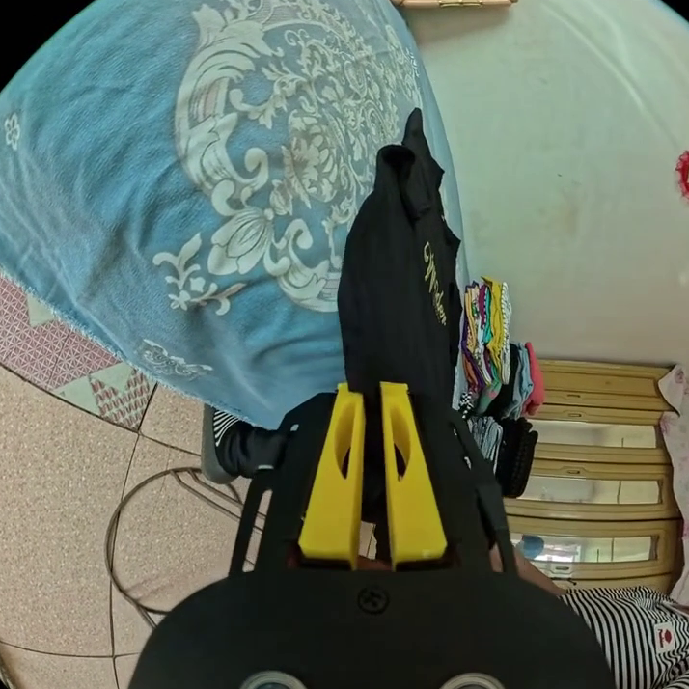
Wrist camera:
proximity winner the spot at (529, 312) vs the spot at (588, 241)	the spot at (588, 241)
range the spot at (588, 241) to the spot at (395, 588)	2.07m
depth to the spot at (587, 322)	1.75m
measured distance the spot at (571, 307) to the spot at (529, 312)	0.37m
the spot at (395, 588) depth estimate	0.04m
the spot at (542, 356) minus the spot at (571, 307) depth	0.62m
